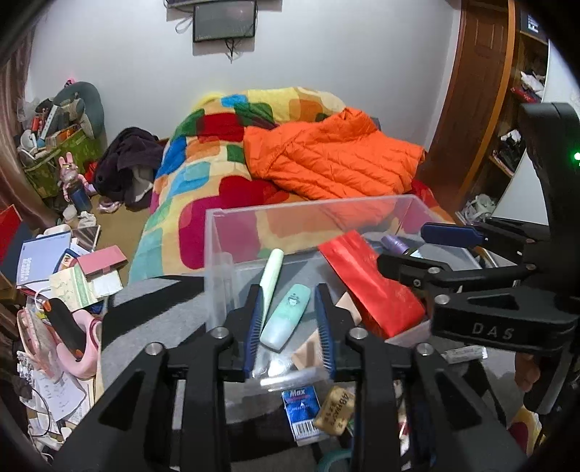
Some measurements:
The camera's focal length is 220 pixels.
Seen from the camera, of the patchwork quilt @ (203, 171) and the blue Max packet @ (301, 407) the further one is the patchwork quilt.
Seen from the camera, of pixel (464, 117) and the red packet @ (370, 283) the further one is pixel (464, 117).
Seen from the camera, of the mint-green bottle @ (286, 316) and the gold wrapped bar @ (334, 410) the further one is the mint-green bottle.
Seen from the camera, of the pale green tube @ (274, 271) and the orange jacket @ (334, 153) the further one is the orange jacket.
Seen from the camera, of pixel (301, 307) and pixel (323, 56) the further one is pixel (323, 56).
